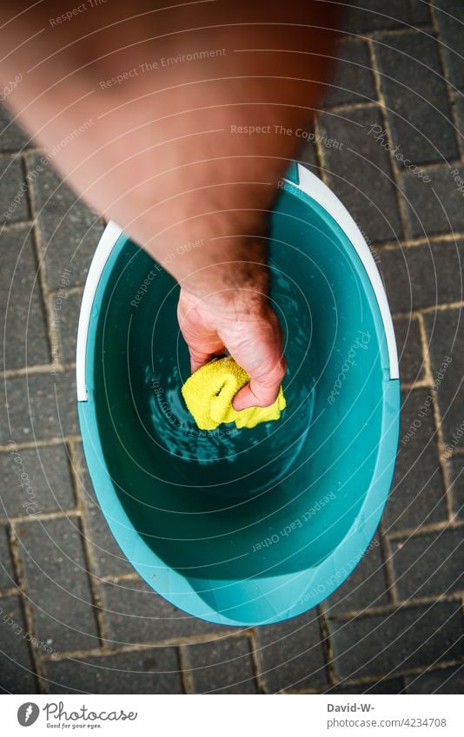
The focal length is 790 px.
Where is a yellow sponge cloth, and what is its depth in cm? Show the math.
Pixel: (221, 395)
Endpoints: (185, 383), (280, 416)
Size in the image = √((280 - 185)² + (416 - 383)²) = 101 px
Real size ≈ 9.4 cm
Depth = focal length · real size / size in the image = 790 · 9.4 / 101 = 73.5 cm
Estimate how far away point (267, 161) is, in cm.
73.2
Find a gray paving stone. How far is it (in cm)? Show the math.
Pixel: (416, 469)
Endpoints: (413, 528), (420, 389)
Size in the image = √((420 - 413)² + (528 - 389)²) = 139 px
Real size ≈ 15.6 cm
Depth = focal length · real size / size in the image = 790 · 15.6 / 139 = 88.7 cm
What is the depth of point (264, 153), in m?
0.732
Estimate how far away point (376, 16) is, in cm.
87.4
